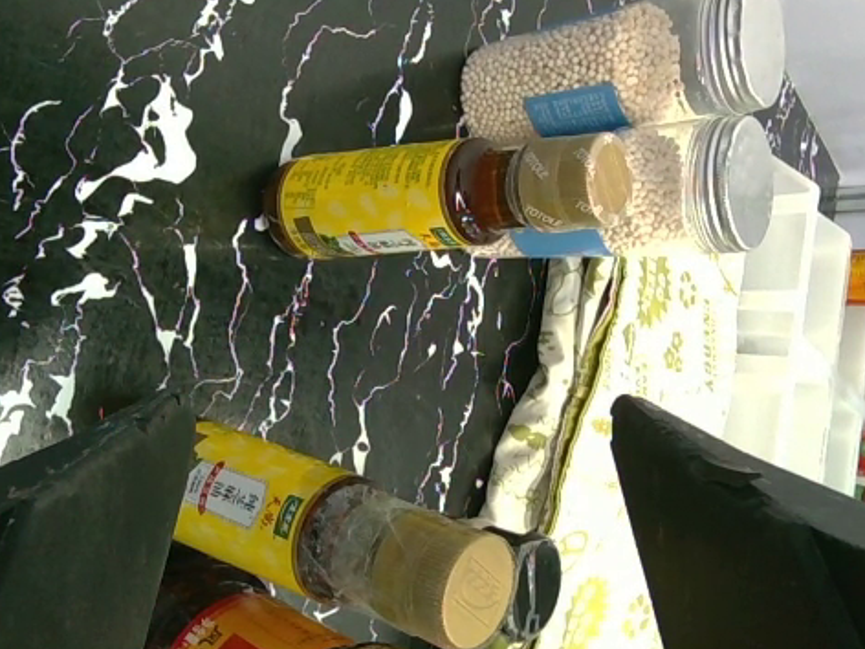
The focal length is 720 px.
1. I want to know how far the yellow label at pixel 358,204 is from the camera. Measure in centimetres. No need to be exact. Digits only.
26
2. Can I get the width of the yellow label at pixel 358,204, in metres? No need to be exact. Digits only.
0.04
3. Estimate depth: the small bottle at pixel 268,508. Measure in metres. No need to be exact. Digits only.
0.21
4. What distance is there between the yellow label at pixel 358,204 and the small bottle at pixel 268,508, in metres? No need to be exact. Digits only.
0.11
